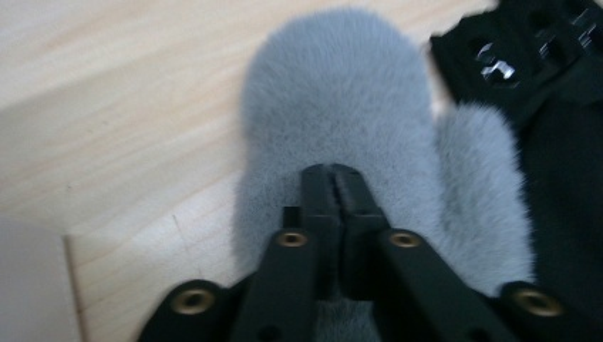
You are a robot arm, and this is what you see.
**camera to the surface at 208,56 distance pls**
16.4 cm

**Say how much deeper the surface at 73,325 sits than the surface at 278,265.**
5.2 cm

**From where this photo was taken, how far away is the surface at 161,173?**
13.9 cm

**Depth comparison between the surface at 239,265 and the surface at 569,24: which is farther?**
The surface at 569,24

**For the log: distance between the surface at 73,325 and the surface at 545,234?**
17.3 cm

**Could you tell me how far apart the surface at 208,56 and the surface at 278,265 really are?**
13.8 cm

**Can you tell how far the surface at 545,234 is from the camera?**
10.5 cm

